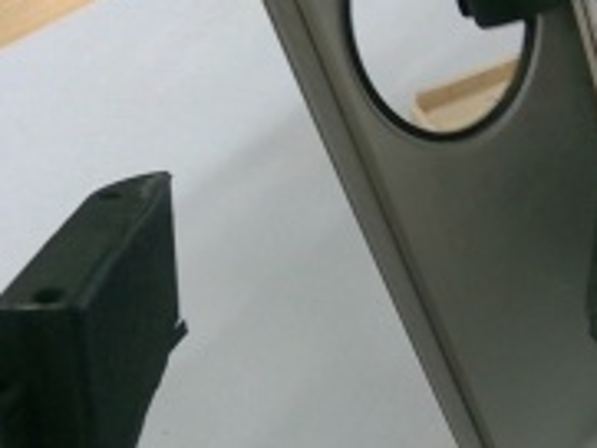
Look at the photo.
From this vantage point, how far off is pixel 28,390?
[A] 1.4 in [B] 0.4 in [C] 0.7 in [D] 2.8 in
[D] 2.8 in
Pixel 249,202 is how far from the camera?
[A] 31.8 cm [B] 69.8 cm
[A] 31.8 cm
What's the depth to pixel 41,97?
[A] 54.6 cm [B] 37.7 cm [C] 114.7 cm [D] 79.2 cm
[B] 37.7 cm
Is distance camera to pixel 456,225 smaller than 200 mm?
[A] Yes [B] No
[A] Yes
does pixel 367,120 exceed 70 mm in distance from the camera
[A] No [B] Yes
[B] Yes
